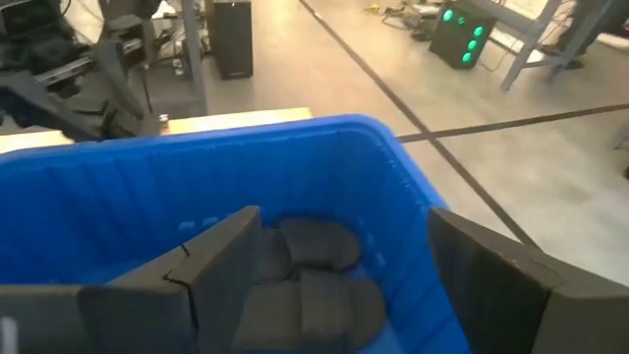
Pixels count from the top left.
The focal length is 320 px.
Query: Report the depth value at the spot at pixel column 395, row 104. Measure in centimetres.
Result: 245.6
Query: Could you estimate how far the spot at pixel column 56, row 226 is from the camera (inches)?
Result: 14.2
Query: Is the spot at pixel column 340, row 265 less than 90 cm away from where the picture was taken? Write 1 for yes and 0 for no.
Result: 1
